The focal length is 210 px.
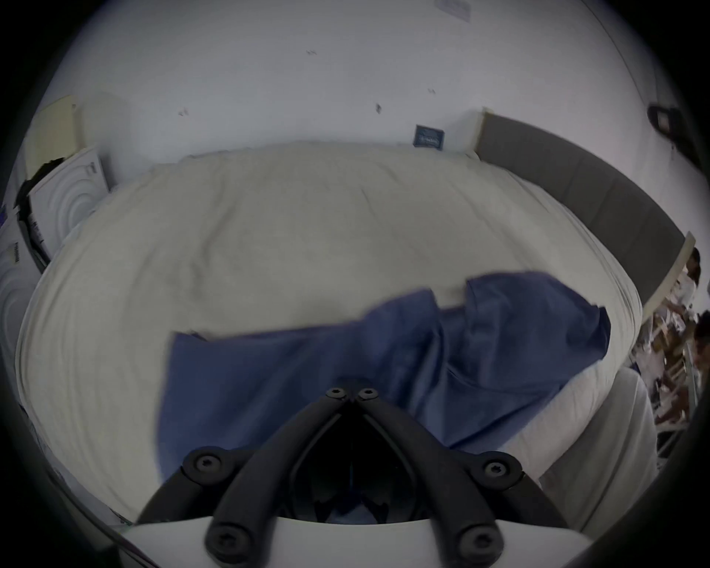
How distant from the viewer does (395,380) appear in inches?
5.57

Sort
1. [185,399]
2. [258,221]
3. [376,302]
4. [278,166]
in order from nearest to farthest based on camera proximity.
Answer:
[185,399] < [376,302] < [258,221] < [278,166]

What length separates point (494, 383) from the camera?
140mm

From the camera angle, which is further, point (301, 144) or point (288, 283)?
point (301, 144)

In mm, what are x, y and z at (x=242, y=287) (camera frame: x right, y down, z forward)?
(-116, 2, 196)

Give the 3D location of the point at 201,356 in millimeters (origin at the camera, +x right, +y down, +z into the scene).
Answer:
(-120, 56, 130)

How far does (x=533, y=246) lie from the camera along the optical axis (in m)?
0.322

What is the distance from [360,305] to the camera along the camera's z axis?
200mm

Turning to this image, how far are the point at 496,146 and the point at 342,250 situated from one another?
1104 mm

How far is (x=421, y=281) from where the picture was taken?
0.230 metres

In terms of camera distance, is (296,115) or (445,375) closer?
(445,375)

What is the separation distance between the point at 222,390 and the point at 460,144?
1.454m

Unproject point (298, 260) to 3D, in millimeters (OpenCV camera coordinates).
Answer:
(-64, -28, 230)

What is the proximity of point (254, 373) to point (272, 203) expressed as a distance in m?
0.274

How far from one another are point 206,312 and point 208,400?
0.089 meters

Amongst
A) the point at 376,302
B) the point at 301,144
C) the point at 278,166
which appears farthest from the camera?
the point at 301,144

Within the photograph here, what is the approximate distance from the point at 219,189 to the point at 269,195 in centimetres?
13.5

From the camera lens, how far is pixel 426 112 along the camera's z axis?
0.835 metres

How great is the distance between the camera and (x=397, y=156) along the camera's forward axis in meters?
0.611

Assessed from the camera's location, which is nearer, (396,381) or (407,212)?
(396,381)

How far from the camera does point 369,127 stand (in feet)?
2.863

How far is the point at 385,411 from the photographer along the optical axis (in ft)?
0.244

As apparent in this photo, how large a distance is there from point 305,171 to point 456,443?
0.521m
